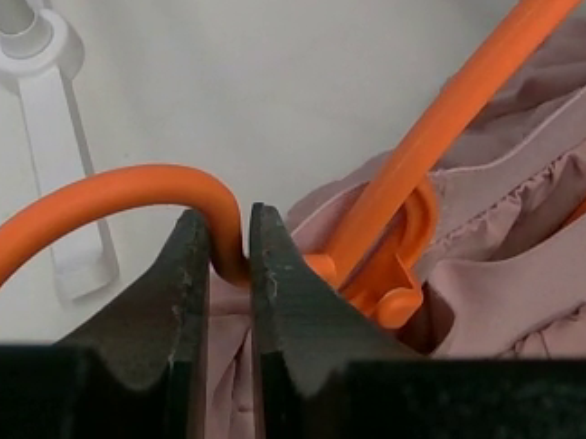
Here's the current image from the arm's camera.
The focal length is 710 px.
Out of point <389, 264> and point <132, 308>, the one further from the camera is point <389, 264>.
Between point <261, 181> and point <346, 349>, the nearer to the camera turns out to be point <346, 349>.
The camera sees point <103, 298> at a depth of 38.2 centimeters.
In this photo, of point <94, 165> and point <293, 300>, the more distant one is point <94, 165>.
